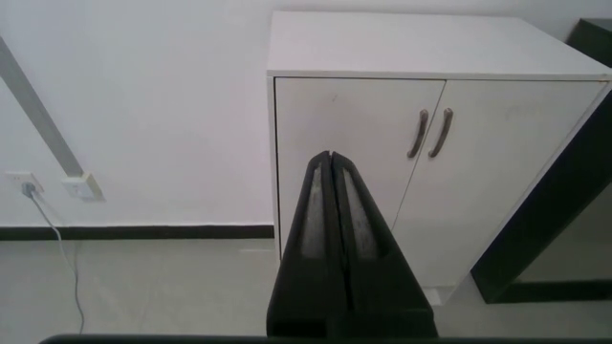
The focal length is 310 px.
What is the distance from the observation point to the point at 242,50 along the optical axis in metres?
0.63

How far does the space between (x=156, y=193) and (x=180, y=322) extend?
1.221ft

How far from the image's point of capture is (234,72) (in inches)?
25.98

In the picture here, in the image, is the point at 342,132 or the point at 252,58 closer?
the point at 342,132

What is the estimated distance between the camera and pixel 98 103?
696 mm

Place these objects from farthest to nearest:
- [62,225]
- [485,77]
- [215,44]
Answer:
[62,225] → [215,44] → [485,77]

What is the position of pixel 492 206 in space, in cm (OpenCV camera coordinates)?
(36.7, 6.1, 61.0)

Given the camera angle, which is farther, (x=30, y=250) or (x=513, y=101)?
(x=30, y=250)

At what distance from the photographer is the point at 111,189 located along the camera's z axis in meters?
0.88

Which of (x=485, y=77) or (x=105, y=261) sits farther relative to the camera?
(x=105, y=261)

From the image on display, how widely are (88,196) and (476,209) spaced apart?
3.226 ft

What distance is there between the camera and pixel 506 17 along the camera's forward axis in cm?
61.4

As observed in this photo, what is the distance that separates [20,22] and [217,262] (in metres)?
0.74

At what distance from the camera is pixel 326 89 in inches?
16.05

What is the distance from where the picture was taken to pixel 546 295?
3.134 feet

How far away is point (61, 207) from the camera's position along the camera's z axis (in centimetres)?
92.9

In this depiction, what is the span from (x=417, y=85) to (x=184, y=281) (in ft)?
2.84

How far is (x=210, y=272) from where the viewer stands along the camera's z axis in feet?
3.18

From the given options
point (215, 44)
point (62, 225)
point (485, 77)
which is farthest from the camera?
point (62, 225)

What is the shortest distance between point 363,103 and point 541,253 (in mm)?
641

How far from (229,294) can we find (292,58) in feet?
2.48

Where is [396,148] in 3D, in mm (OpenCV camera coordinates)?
(143, -43, 493)

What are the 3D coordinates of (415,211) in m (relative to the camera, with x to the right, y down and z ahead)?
(0.214, 0.070, 0.610)
